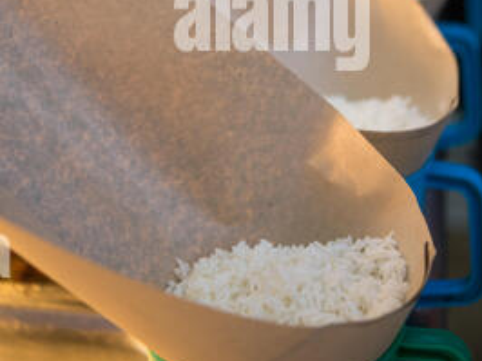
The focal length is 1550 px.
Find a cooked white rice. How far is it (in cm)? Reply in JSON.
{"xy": [299, 280], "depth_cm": 67.9}
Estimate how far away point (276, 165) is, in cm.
72.1
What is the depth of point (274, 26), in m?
0.86
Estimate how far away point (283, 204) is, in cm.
72.0
